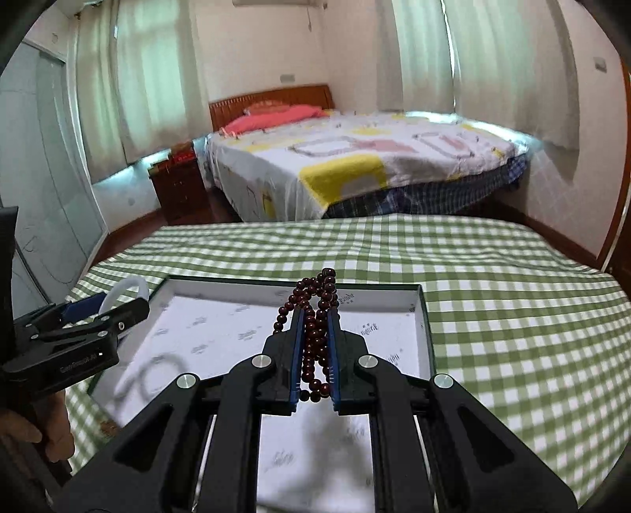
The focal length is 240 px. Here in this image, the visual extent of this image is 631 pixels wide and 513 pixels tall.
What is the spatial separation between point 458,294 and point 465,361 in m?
0.09

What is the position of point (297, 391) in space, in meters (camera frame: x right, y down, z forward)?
(-0.006, 0.044, 0.069)

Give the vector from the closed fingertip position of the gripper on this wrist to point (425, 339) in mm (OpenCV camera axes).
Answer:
(94, 37, 57)

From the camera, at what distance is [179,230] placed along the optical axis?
0.56 meters

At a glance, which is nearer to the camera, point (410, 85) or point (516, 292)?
point (516, 292)

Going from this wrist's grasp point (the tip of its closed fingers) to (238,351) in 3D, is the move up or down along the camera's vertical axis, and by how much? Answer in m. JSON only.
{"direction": "down", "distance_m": 0.064}

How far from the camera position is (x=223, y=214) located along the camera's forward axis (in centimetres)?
182.3

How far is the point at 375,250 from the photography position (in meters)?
0.35

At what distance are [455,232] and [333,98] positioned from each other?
2.69 meters

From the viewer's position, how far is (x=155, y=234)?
575 mm

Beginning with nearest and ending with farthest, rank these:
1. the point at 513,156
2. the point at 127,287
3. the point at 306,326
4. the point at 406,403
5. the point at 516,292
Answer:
the point at 406,403 → the point at 306,326 → the point at 127,287 → the point at 516,292 → the point at 513,156

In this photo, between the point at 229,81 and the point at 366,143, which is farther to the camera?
the point at 229,81

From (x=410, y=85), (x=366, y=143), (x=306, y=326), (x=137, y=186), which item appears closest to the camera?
(x=306, y=326)

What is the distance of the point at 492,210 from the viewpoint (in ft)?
4.41

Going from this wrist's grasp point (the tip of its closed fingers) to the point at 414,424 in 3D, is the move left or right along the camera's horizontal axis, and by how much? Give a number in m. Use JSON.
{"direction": "right", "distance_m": 0.025}

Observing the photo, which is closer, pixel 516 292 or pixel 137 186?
pixel 516 292

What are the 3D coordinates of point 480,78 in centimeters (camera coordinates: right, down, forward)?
(100.1, -107.3, 92.1)

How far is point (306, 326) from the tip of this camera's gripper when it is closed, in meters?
0.01

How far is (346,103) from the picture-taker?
2284 millimetres

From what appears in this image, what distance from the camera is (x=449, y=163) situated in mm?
674

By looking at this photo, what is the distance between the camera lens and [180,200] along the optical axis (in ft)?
6.21

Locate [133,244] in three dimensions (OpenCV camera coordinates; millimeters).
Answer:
(-1578, -86, 1677)

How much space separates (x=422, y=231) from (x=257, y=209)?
59.3cm

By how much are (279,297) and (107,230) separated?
269.8cm

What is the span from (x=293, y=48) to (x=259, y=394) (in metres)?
3.04

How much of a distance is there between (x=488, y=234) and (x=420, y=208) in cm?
31.5

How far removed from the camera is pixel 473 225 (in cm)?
38.4
